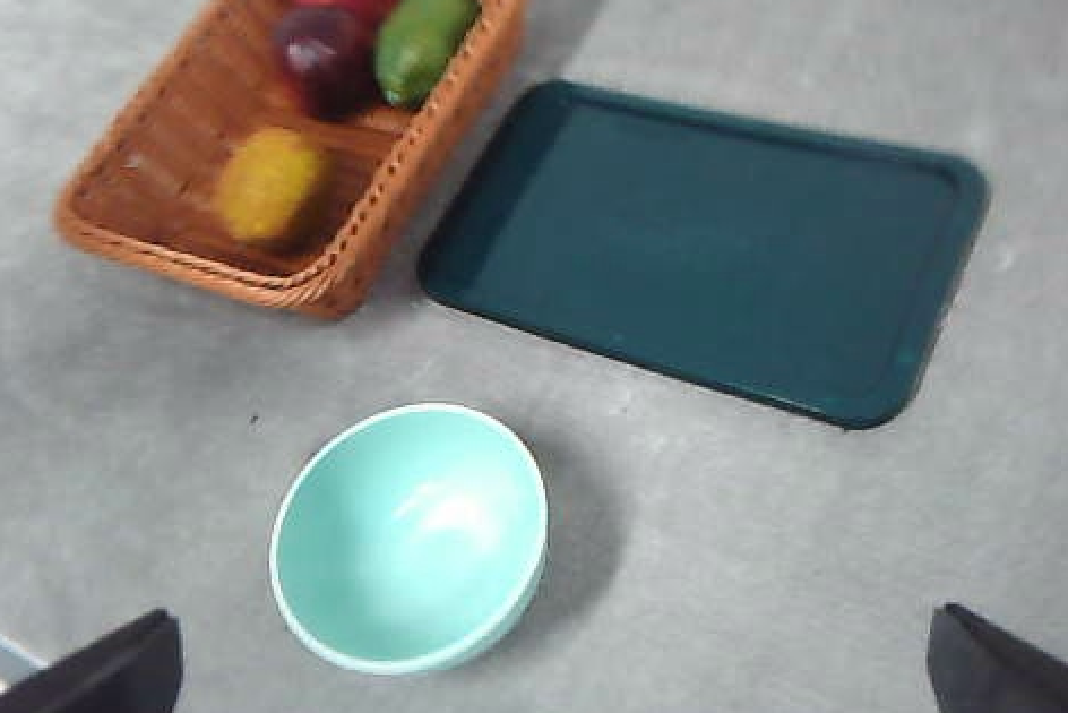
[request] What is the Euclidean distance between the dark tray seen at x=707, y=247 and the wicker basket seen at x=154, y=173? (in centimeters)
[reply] 32.5cm
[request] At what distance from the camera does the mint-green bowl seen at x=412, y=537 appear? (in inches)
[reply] 18.9in
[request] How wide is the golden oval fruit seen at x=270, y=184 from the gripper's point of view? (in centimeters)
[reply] 5.3cm
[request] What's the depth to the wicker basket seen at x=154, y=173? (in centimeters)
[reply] 59.9cm
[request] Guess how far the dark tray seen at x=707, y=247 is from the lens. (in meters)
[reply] 0.528m
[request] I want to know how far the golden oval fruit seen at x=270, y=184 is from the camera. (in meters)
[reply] 0.535m
